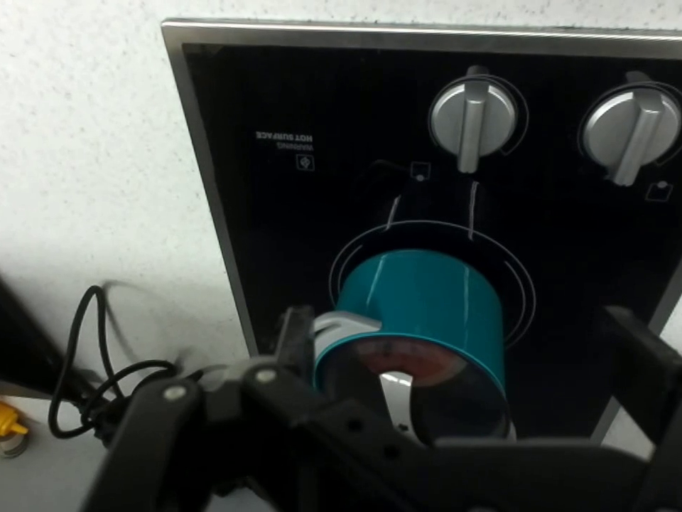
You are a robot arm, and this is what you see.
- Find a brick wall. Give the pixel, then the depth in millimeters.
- I don't see any brick wall in this image.
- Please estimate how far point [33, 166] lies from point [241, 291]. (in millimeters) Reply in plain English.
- Point [33, 166] and point [241, 291] are 167 mm apart.
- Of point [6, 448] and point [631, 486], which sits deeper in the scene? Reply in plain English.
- Depth comparison of point [6, 448] and point [631, 486]: the farther is point [6, 448].
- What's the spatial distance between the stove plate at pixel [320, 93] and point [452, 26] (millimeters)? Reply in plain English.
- Measured point to point, the stove plate at pixel [320, 93] and point [452, 26] are 74 mm apart.
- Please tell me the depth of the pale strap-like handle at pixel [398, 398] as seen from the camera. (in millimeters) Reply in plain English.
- Seen from the camera, the pale strap-like handle at pixel [398, 398] lies at a depth of 284 mm.
